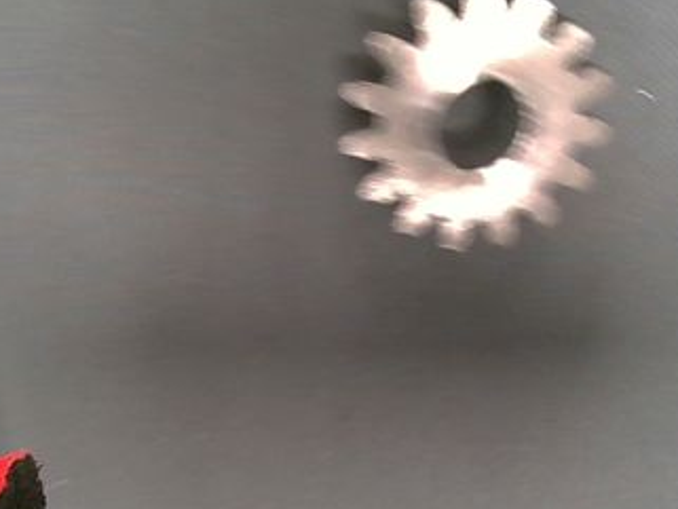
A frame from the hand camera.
- farther from lens, the smaller gear at (476, 117) or point (317, 472): Point (317, 472)
- depth at point (377, 193): 133 mm
- z offset point (110, 366) from point (345, 1): 27 mm
- measured depth of point (556, 144): 132 mm
- closer to camera (point (389, 51) vs point (461, 313)): Point (389, 51)
- est. distance the smaller gear at (476, 117) to point (461, 313): 51 mm
